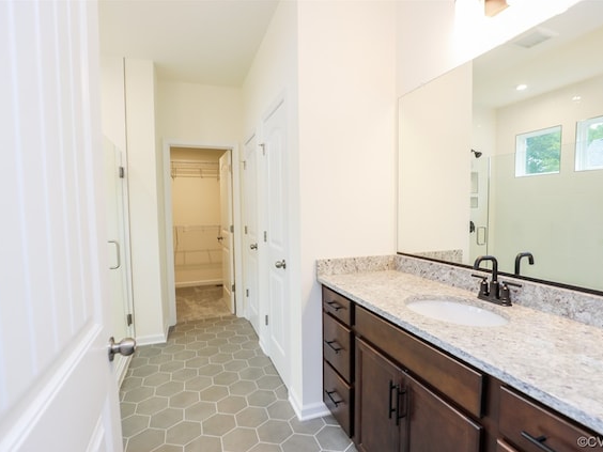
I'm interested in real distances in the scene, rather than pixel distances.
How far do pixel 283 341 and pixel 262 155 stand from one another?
1.48m

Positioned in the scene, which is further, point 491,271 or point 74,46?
point 491,271

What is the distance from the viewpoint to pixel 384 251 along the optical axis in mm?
2035

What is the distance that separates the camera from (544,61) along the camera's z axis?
1249mm

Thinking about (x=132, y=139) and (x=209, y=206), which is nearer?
(x=132, y=139)

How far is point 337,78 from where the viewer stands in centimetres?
186

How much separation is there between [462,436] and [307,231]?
3.89 ft

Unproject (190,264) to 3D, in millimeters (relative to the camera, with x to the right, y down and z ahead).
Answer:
(-1876, 650, 5305)

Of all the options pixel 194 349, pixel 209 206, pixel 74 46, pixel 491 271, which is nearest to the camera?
pixel 74 46

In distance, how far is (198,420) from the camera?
1.91 metres

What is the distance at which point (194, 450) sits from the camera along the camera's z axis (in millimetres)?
1672

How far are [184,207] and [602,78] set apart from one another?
16.7 feet

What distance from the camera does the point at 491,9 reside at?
1419 millimetres

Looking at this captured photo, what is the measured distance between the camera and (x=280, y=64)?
212 centimetres

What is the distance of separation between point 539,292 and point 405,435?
755 mm

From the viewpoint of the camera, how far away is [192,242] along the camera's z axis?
17.4ft

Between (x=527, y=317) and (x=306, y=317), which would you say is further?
(x=306, y=317)

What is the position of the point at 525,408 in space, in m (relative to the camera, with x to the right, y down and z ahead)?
(0.54, 0.44, 0.75)

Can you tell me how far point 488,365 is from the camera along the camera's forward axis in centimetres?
82

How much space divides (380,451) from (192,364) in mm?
1769

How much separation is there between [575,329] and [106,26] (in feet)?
10.7

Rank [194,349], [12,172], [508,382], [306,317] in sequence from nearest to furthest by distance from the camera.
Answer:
[12,172] → [508,382] → [306,317] → [194,349]

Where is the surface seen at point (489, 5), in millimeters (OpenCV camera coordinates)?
(855, -1004, 1426)
